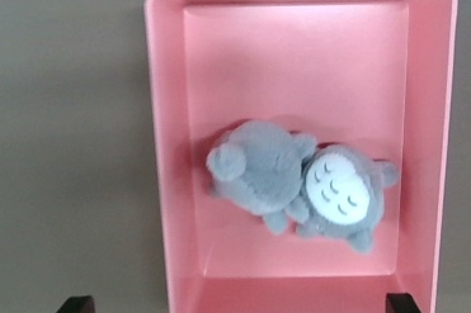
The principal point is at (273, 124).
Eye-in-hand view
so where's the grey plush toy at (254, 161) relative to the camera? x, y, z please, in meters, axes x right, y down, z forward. (-0.017, 0.033, 0.439)
